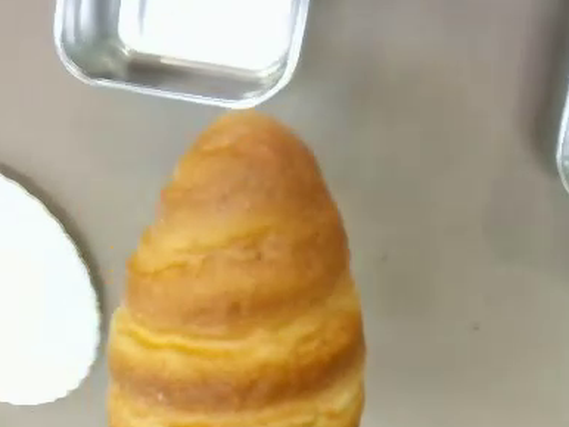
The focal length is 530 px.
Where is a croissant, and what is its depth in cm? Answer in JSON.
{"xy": [238, 346], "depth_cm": 9.5}
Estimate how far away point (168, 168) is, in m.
0.33
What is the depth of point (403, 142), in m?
0.28
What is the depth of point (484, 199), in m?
0.28
